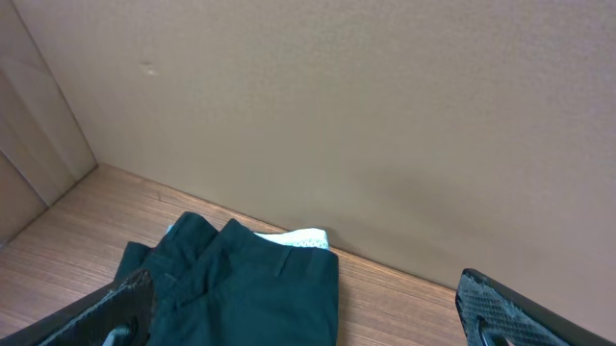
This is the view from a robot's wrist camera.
**Kindly provide the distance between the spot at pixel (540, 24) and the spot at pixel (101, 180). (in inches) Tell me briefly.**
Estimated: 25.6 inches.

**Kindly provide the distance between the spot at pixel (169, 169) and the spot at pixel (364, 77). (in inches) Tell me briefly.**
Estimated: 14.7 inches.

**Kindly provide the distance between the spot at pixel (321, 285) and the spot at pixel (297, 165). (in inches) Tell me briefly.**
Estimated: 6.0 inches.

**Estimate depth: the spot at pixel (163, 61). (in inches) Tell me briefly.**
Depth: 14.1 inches.

**Is the spot at pixel (101, 180) further away from the camera than the spot at pixel (540, 24)? Reply YES or NO.**
YES

**Out of the spot at pixel (169, 169) and the spot at pixel (364, 77), which one is the farther away? Answer in a sentence.**
The spot at pixel (169, 169) sits farther back.

**How far does the camera sit from the spot at pixel (297, 165), in inches? Tell me briefly.**
16.0 inches from the camera.

**From where this photo was taken, how far away is the spot at pixel (321, 285), in inches? Answer in a sentence.**
I'd estimate 14.9 inches.

